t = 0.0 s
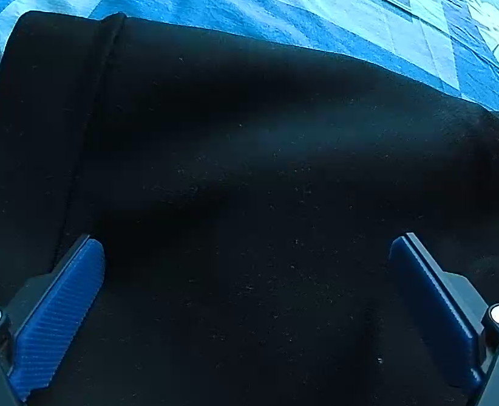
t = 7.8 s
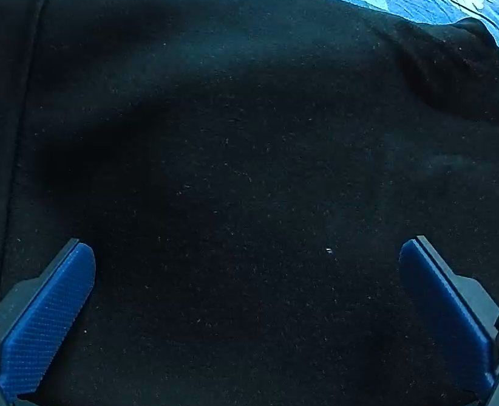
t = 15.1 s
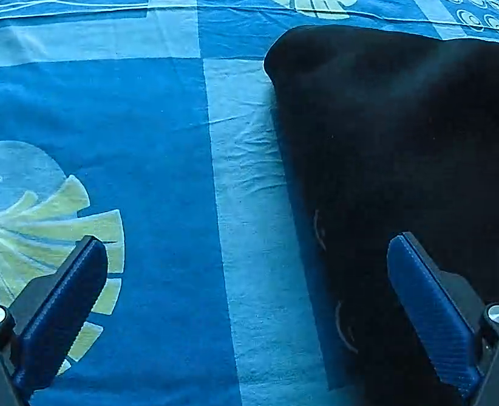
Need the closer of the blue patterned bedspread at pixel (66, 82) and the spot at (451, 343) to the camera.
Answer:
The spot at (451, 343)
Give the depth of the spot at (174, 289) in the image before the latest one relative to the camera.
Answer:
Roughly 0.108 m
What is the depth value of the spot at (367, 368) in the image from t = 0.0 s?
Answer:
Roughly 0.120 m
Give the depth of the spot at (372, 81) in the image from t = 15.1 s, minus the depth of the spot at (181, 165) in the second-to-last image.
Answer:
0.067 m
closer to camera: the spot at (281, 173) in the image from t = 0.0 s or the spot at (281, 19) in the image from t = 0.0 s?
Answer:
The spot at (281, 173) in the image from t = 0.0 s
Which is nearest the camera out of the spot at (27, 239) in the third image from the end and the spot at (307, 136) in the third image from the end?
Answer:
The spot at (27, 239) in the third image from the end
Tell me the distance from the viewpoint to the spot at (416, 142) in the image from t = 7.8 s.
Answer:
Roughly 0.155 m
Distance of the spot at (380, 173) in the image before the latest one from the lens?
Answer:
Roughly 0.141 m
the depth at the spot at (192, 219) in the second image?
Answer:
Roughly 0.113 m
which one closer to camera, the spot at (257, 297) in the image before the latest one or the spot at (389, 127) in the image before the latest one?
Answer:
The spot at (257, 297) in the image before the latest one
